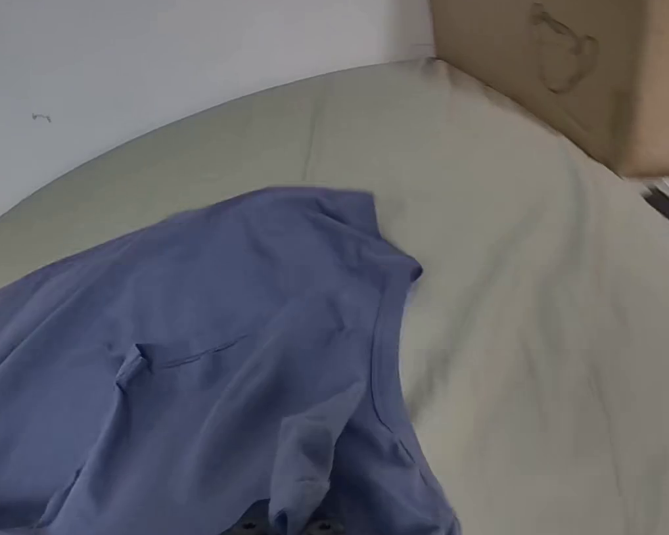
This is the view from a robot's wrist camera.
camera depth of the point at (490, 380): 21.2 cm.
camera depth of the point at (548, 325): 23.4 cm.
camera depth of the point at (357, 244): 30.7 cm.
camera depth of the point at (280, 231): 33.4 cm.
camera depth of the point at (17, 104): 64.6 cm.
camera depth of the point at (559, 495): 15.4 cm.
